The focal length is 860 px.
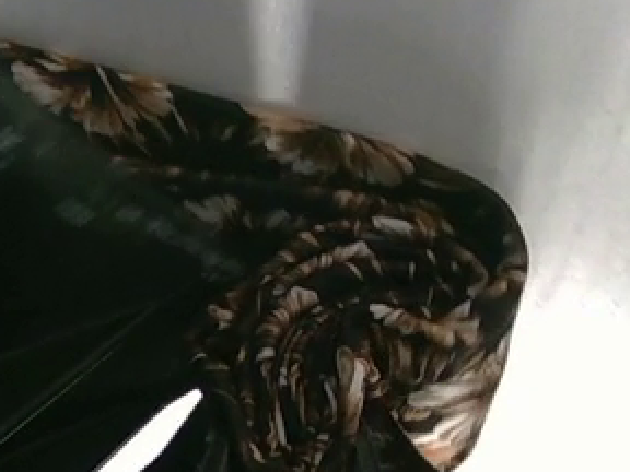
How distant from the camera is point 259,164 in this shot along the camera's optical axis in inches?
6.09

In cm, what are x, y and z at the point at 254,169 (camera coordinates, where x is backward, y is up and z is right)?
(-15.5, 1.1, -1.0)

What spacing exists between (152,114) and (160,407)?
2.04 inches

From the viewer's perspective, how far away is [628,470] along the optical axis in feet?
0.618

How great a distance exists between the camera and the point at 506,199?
0.516ft

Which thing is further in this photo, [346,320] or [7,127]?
[346,320]

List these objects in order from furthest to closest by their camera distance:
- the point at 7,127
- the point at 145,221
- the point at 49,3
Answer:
1. the point at 49,3
2. the point at 145,221
3. the point at 7,127

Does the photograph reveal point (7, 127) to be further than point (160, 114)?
No

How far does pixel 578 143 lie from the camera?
0.485ft

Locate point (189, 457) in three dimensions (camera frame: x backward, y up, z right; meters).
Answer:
(-0.116, -0.031, -0.017)

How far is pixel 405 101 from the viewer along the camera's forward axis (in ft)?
0.496

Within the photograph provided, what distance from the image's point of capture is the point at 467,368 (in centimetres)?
14.8

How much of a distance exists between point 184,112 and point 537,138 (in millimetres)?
61

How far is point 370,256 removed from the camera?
150 mm

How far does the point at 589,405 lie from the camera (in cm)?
18.0

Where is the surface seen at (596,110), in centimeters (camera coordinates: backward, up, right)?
(-14.4, 2.0, 4.6)

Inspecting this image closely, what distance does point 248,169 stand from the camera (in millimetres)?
155

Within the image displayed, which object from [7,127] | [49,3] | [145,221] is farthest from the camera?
[49,3]

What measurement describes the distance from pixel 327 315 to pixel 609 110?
57 millimetres

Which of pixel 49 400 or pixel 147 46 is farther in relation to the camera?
pixel 147 46

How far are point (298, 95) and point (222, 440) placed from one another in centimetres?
6.3

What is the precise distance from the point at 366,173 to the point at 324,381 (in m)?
0.039

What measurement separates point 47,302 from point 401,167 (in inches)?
2.64
